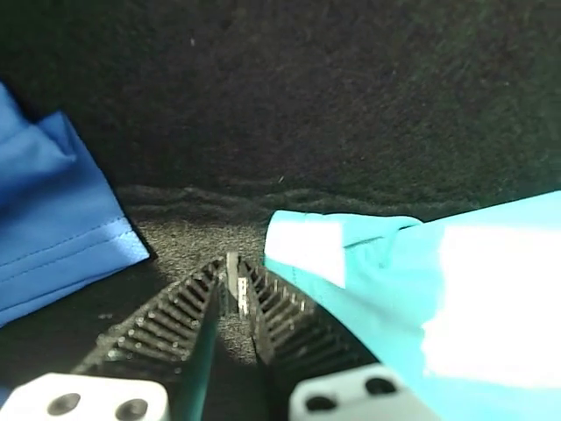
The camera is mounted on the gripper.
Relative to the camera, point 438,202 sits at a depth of 0.15 m.
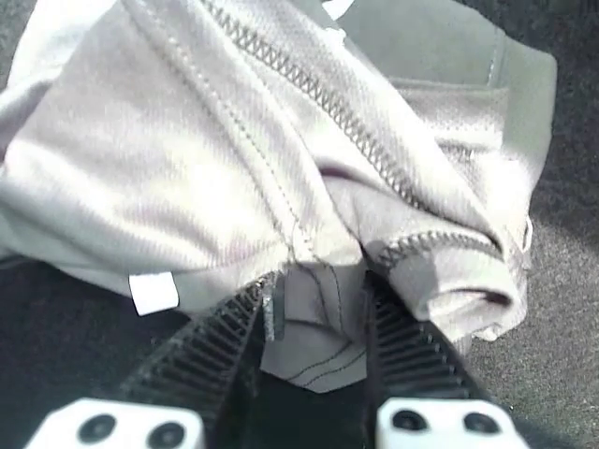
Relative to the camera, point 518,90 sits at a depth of 0.13 m.
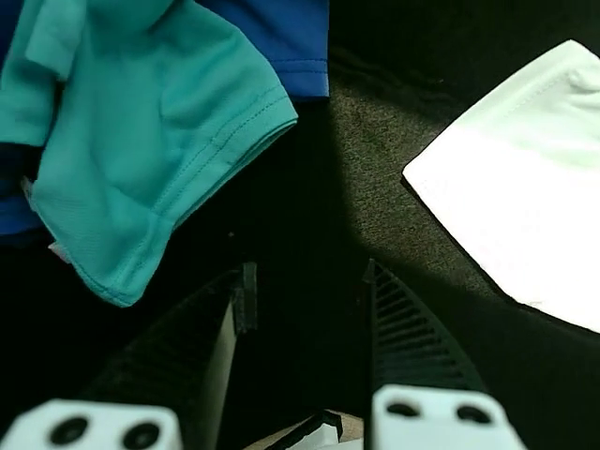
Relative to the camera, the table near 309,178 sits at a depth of 0.24 m.
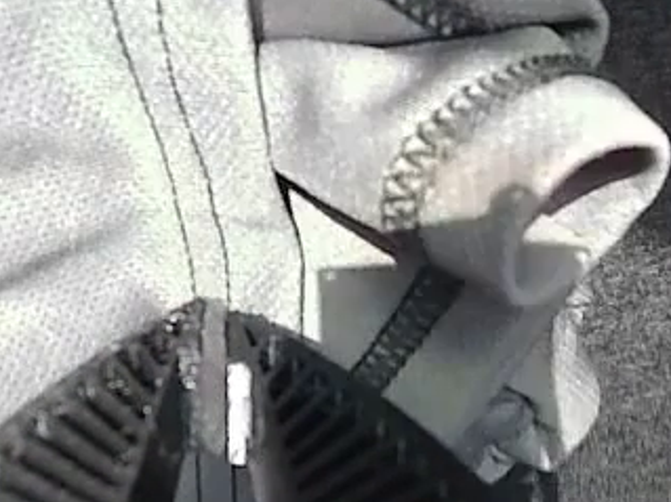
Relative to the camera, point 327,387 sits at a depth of 0.11 m.
